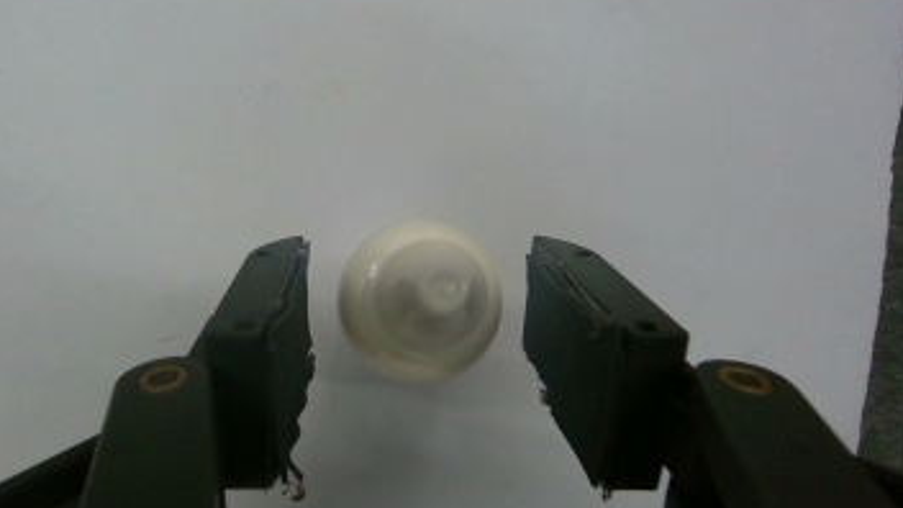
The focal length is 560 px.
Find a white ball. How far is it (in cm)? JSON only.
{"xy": [419, 293], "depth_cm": 13.0}
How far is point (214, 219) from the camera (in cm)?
15.5
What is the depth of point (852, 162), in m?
0.155
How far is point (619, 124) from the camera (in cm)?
15.7
